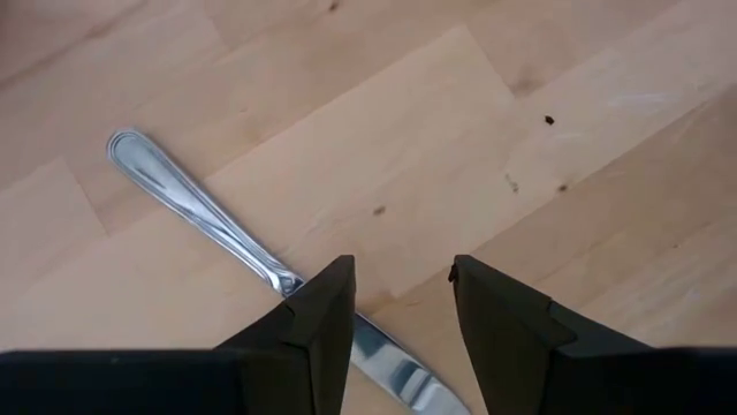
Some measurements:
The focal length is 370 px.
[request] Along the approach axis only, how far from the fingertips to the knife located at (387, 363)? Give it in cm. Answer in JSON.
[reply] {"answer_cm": 3.5}
